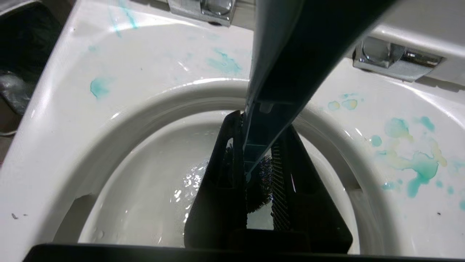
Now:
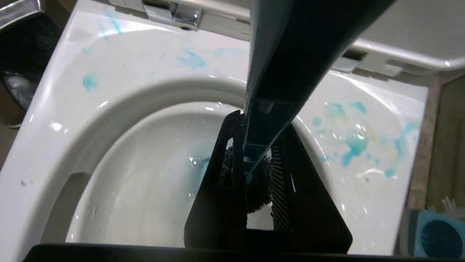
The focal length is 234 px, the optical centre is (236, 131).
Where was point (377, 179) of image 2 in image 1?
[451, 212]
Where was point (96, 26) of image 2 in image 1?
[106, 19]
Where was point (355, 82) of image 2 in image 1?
[420, 92]
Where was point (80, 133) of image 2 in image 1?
[85, 151]
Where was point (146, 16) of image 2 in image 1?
[168, 8]
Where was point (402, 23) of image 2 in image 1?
out of view
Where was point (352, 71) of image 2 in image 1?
[416, 80]
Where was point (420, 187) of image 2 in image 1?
hidden
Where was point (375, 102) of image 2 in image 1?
[445, 117]
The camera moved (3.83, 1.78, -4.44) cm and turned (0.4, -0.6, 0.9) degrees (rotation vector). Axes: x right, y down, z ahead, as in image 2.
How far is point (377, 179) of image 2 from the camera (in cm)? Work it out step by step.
In image 1: (451, 212)
Lens distortion: small
With the camera's turn undone = (451, 212) rotated by (-0.4, 0.6, -0.9) degrees = (457, 211)
Disparity in x = 457 − 377 = 80 px
Pixels from centre = 457 − 236 = 221 px
Depth = (focal length × move right − pixels from centre × move ahead) ÷ disparity = (234 × 3.83 − 221 × (-4.44)) ÷ 80 = (896.22 − (-981.24)) ÷ 80 = 1877.46 ÷ 80 = 23.5 cm
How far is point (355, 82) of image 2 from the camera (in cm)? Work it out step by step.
In image 1: (420, 92)
Lens distortion: small
With the camera's turn undone = (420, 92) rotated by (-0.4, 0.6, -0.9) degrees = (423, 90)
Disparity in x = 423 − 355 = 68 px
Pixels from centre = 423 − 236 = 187 px
Depth = (focal length × move right − pixels from centre × move ahead) ÷ disparity = (234 × 3.83 − 187 × (-4.44)) ÷ 68 = (896.22 − (-830.28)) ÷ 68 = 1726.5 ÷ 68 = 25.4 cm
